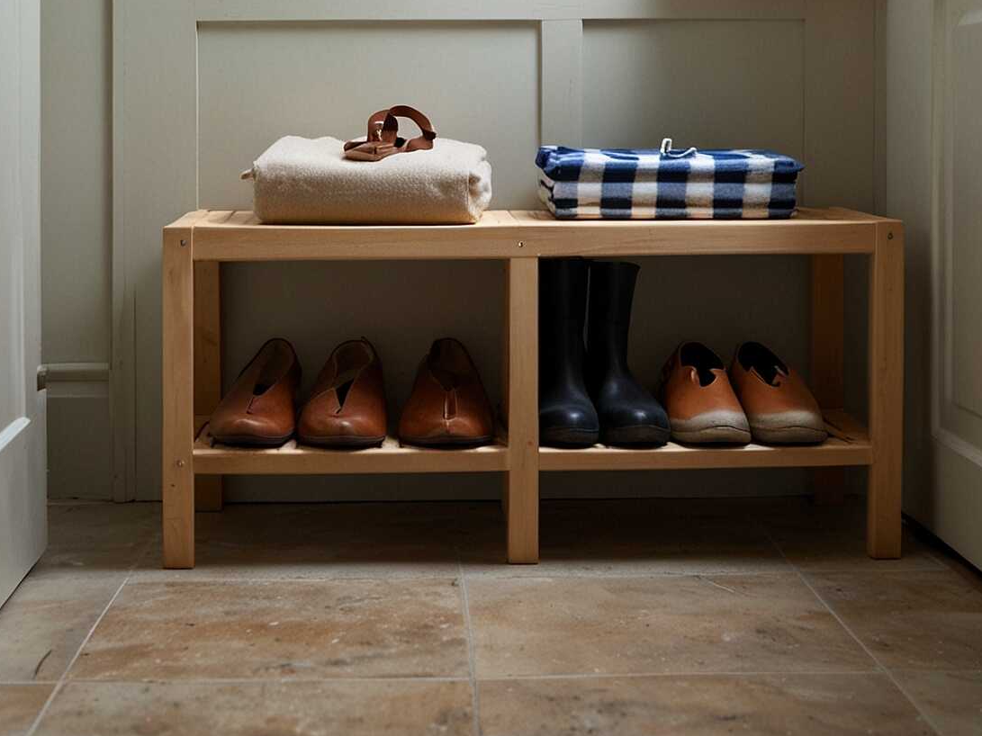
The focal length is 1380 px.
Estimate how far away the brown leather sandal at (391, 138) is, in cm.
197.5
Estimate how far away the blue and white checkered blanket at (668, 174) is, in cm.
198.2
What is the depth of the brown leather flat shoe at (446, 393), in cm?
199.2
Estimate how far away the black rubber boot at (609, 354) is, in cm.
208.6
